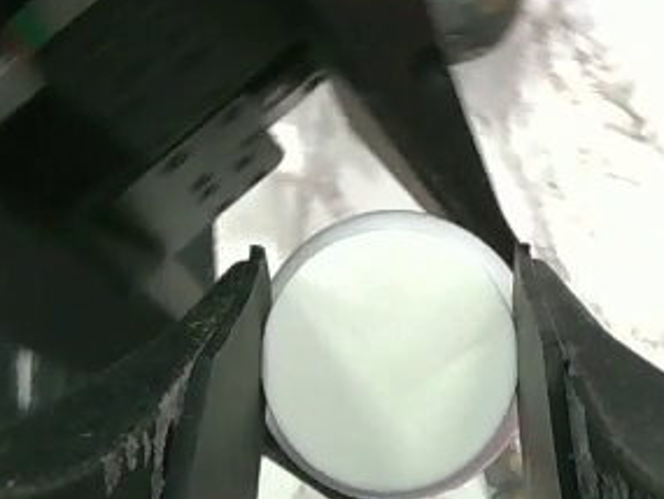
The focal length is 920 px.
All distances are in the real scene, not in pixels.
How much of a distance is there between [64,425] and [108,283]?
0.242 ft

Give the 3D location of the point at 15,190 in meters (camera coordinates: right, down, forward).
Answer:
(-0.053, -0.010, 0.161)

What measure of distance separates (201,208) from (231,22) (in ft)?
0.208

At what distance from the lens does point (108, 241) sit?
0.603 ft

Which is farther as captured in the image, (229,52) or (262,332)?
(229,52)

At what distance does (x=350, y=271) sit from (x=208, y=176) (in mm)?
77

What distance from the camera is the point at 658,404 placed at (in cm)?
8.8

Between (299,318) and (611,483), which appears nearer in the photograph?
(611,483)

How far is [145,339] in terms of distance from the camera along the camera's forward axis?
0.172 metres

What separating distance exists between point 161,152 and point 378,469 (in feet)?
0.280

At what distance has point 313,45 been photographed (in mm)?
162

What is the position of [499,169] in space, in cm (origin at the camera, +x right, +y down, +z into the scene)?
(8.5, -4.1, 45.6)

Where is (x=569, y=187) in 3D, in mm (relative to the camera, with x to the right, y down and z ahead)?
(118, -31, 446)

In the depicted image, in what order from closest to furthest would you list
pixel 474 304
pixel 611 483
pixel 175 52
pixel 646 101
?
pixel 611 483, pixel 474 304, pixel 175 52, pixel 646 101

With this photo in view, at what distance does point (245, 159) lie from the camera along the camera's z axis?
213mm

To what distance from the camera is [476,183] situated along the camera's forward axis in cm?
18.2

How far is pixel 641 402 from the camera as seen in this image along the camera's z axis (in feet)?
0.294

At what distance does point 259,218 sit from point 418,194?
29.6 centimetres

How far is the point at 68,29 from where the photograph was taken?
13.5cm

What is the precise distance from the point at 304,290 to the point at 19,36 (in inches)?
2.19

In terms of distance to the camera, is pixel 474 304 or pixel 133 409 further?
pixel 474 304

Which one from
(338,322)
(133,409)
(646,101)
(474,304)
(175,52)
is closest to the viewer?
(133,409)

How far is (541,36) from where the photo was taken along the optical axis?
1.535 feet
